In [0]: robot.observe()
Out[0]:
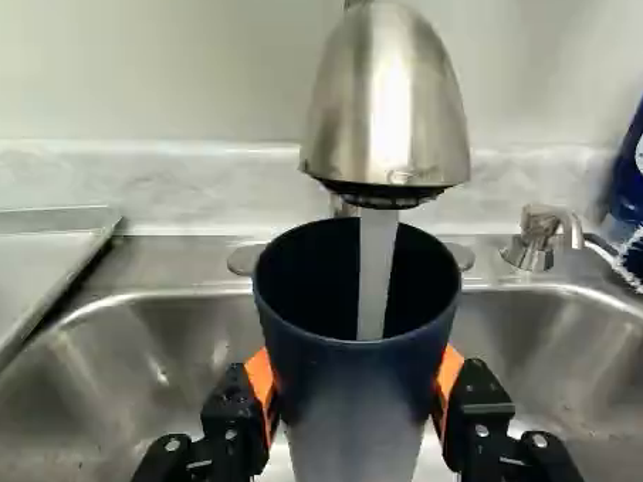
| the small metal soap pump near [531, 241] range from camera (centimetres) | 34.6 |
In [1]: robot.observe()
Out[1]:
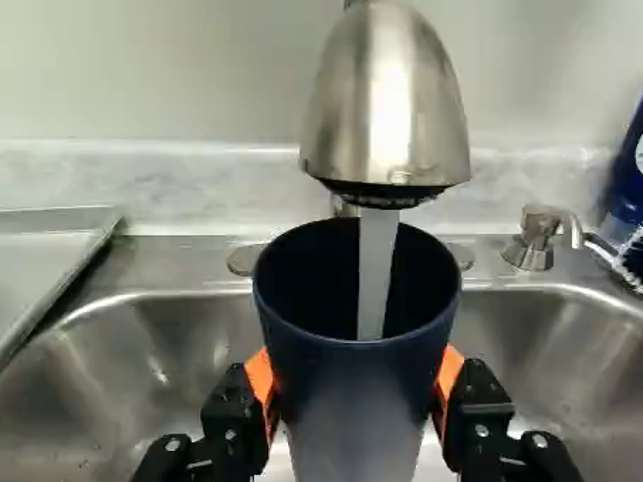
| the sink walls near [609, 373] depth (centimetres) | 29.9 |
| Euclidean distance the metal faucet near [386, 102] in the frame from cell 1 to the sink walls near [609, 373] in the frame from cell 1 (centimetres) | 37.9 |
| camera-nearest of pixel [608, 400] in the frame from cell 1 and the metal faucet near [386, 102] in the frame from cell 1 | metal faucet near [386, 102] in the frame from cell 1 |
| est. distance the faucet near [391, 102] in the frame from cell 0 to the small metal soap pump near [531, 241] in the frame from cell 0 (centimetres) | 32.7 |
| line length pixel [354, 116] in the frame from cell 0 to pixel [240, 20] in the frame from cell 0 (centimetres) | 32.9 |
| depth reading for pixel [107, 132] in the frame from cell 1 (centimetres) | 41.3 |
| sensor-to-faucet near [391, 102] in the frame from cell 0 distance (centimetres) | 9.4 |
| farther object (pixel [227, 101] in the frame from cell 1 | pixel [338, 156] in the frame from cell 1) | pixel [227, 101] in the frame from cell 1 |
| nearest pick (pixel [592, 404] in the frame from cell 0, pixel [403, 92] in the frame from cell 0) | pixel [403, 92] in the frame from cell 0 |
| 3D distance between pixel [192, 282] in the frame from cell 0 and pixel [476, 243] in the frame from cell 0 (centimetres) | 31.7 |
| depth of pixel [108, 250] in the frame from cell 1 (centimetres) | 39.2 |
